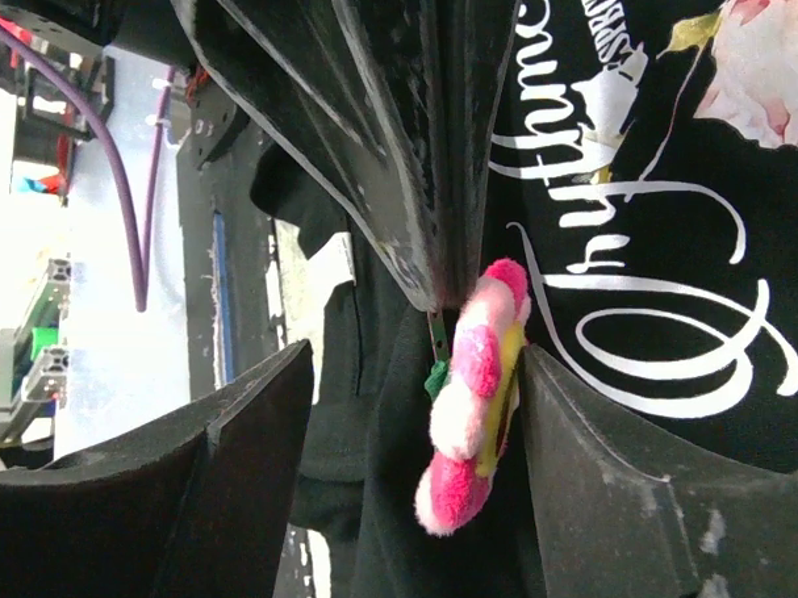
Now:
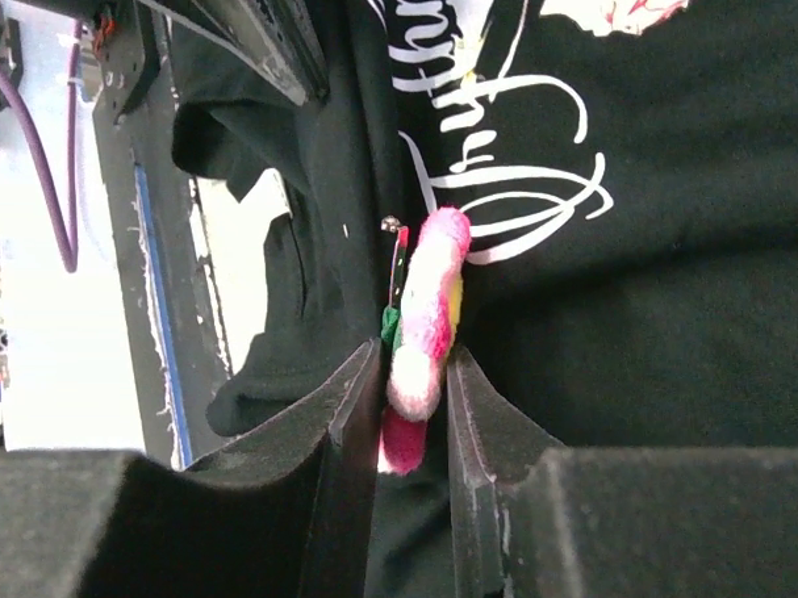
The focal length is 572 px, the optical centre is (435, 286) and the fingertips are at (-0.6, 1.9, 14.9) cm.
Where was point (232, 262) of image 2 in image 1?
[306, 328]
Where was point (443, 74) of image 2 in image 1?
[566, 164]
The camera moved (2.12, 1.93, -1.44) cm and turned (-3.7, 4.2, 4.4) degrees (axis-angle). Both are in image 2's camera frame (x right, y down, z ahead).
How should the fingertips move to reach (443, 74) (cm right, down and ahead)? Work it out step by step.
In image 1: (566, 164)
Lens distortion: small
Corrected for the turn = (566, 164) rotated by (3.7, -4.2, -4.4) degrees = (513, 119)
Disparity in x = 513 - 443 = 70 px
Pixels from centre = 513 - 435 = 78 px
Depth = (focal length * move right - pixels from centre * move ahead) / disparity = (572 * 2.12 - 78 * (-1.44)) / 70 = (1212.64 - (-112.32)) / 70 = 1324.96 / 70 = 18.9 cm
Right of the camera = (x - centre x) * depth / focal length = (443 - 435) * 18.9 / 572 = 0.3 cm
Down from the camera = (y - centre y) * depth / focal length = (74 - 286) * 18.9 / 572 = -7.0 cm
From the fingertips = (right, down, depth) - fingertips = (0.3, -7.0, 18.9) - (-0.6, 1.9, 14.9) = (0.9, -8.9, 4.0) cm
Between the fingers? no
